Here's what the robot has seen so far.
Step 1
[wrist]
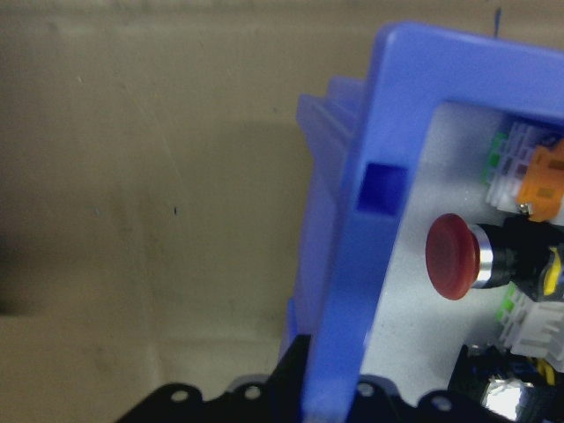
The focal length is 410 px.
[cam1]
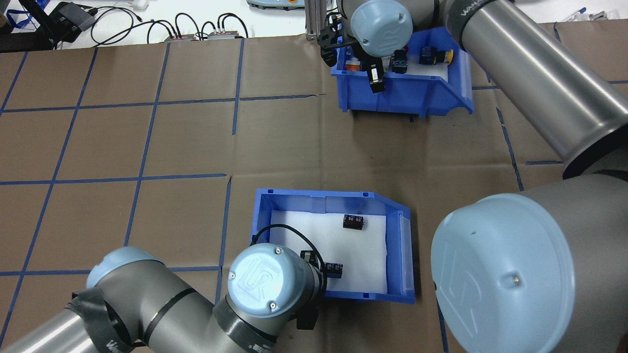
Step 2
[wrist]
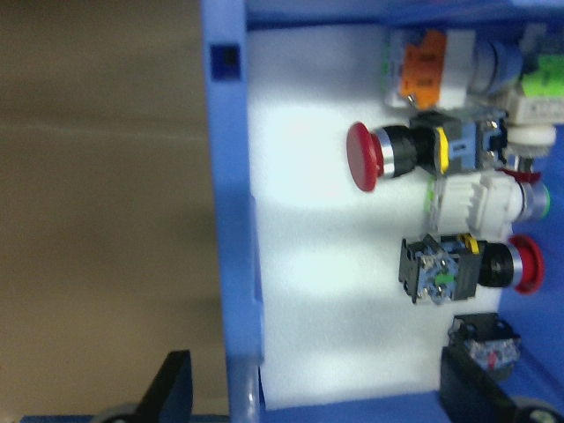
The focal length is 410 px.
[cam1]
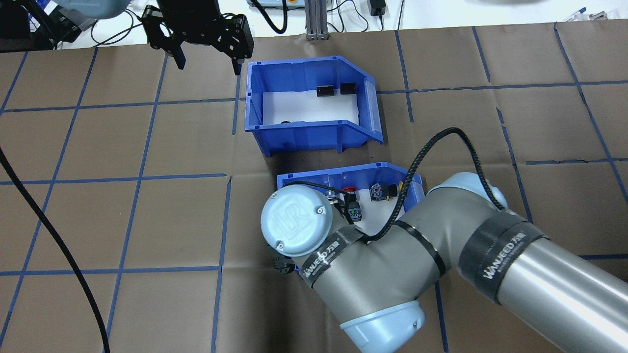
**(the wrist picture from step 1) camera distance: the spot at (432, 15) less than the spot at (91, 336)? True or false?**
true

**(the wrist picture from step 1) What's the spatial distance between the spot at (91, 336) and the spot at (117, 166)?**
0.158 m

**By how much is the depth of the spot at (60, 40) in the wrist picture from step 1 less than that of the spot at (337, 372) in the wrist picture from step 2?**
0.081 m

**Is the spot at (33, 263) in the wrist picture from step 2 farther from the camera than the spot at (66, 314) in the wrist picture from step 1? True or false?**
false

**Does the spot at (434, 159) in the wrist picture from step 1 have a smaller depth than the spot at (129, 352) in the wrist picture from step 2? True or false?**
true

